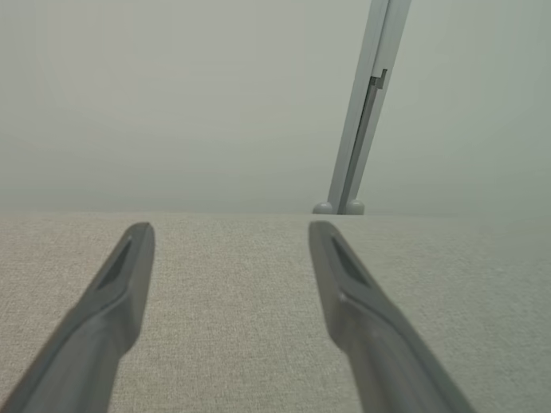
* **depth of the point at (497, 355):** 29.5 centimeters.
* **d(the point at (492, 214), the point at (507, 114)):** 22.6 centimeters.
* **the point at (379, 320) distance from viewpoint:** 7.5 centimeters.
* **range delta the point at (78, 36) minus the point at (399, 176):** -25.8 centimeters.
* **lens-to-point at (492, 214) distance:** 90.3 centimeters.
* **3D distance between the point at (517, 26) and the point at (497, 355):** 65.6 centimeters.
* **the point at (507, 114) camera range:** 79.7 centimeters.
